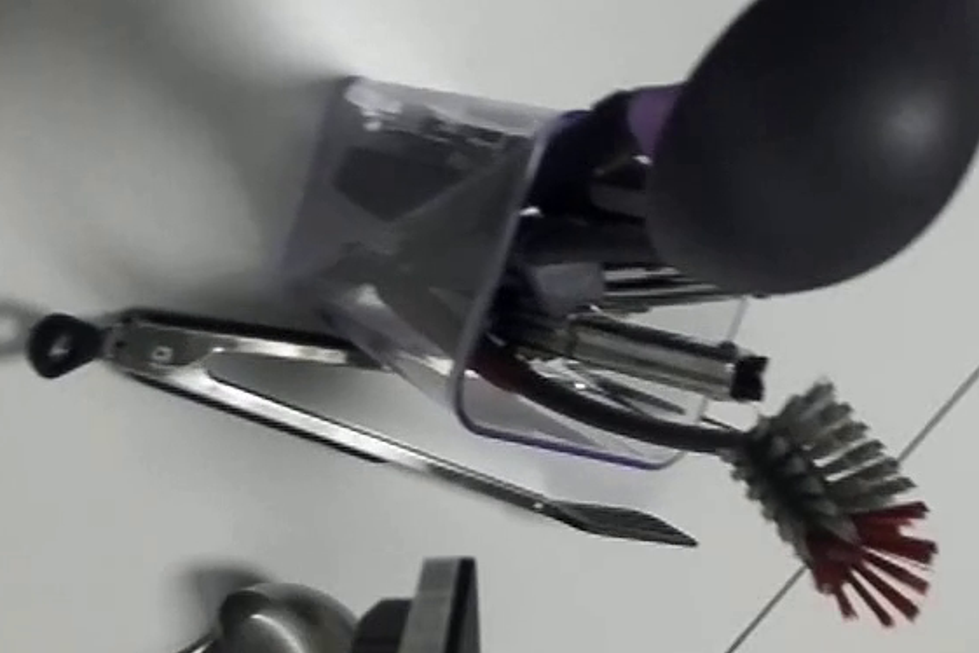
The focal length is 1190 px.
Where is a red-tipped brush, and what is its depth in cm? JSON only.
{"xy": [819, 472], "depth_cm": 39.2}
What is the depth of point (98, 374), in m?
0.465
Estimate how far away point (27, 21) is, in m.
0.412
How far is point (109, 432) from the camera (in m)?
0.476
